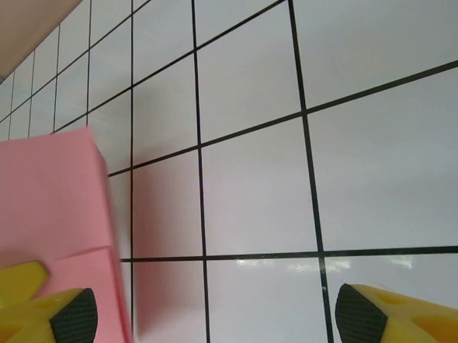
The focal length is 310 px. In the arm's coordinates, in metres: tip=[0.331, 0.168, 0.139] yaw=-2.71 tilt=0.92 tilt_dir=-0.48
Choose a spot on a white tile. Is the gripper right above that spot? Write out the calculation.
White tile: pixel (248, 81)
Where the gripper would land: (345, 277)
Error right in the image: about -0.058 m
Error up in the image: about 0.157 m
Image right, in the arm's axes = (cos(yaw), sin(yaw)) = (cos(-2.71), sin(-2.71)) = (-0.908, -0.418)
Image up, in the arm's axes = (-sin(yaw), cos(yaw)) = (0.418, -0.908)
Move = error right * image right + error up * image up = -0.058 * (-0.908, -0.418) + 0.157 * (0.418, -0.908) = (0.118, -0.118) m
New position = tip + move = (0.331, 0.168) + (0.118, -0.118) = (0.449, 0.050) m
Distance to move = sqrt(0.118^2 + (-0.118)^2) = 0.167 m
Lined up (within 0.02 m)? 0.167 >= 0.02, so no
